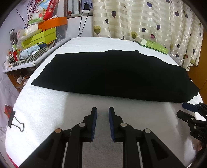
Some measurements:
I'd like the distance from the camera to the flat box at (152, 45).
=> Its depth is about 400 mm.
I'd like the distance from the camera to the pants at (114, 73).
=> Its depth is about 183 mm.
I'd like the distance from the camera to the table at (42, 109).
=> Its depth is about 118 mm.
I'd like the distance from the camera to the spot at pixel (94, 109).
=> Its depth is about 111 mm.
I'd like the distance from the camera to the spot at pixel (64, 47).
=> Its depth is about 329 mm.
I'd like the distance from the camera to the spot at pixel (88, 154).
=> Its depth is about 82 mm.
